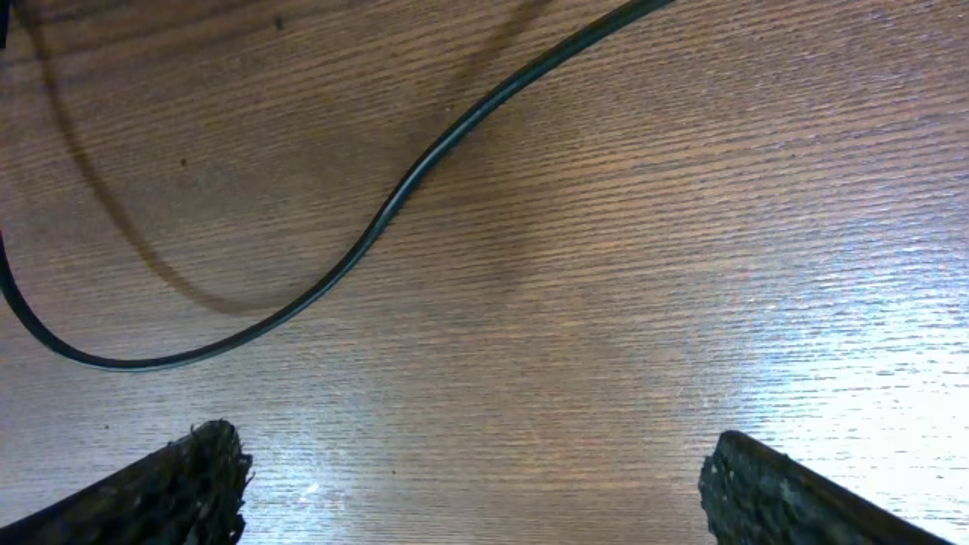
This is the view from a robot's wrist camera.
Question: Quick one: fingertip distance to the charger located at [409, 191], in inches? Number only.
Answer: 3.8

